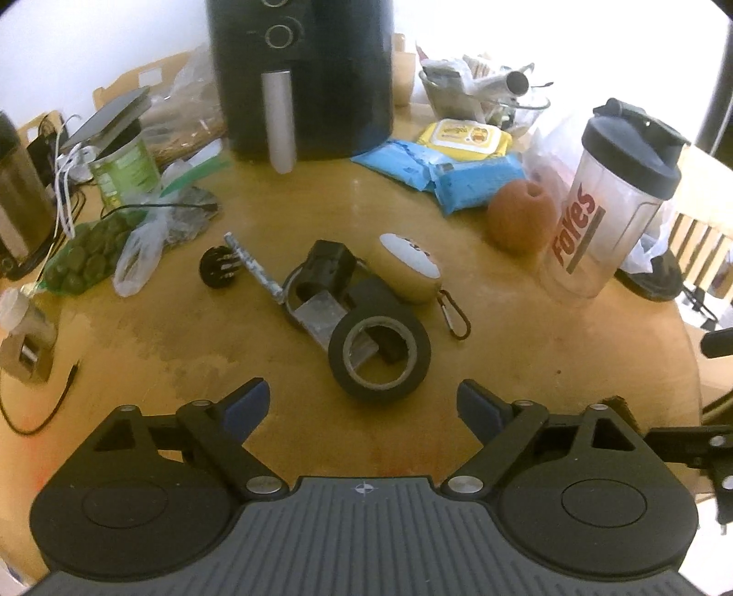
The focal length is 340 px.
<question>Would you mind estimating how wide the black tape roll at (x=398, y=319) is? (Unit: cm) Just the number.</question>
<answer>7</answer>
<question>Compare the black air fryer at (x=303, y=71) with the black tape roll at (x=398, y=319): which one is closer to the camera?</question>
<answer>black tape roll</answer>
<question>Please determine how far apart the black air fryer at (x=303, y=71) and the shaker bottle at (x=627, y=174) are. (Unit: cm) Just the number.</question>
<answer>36</answer>
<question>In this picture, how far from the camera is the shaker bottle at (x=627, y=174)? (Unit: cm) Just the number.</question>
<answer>17</answer>
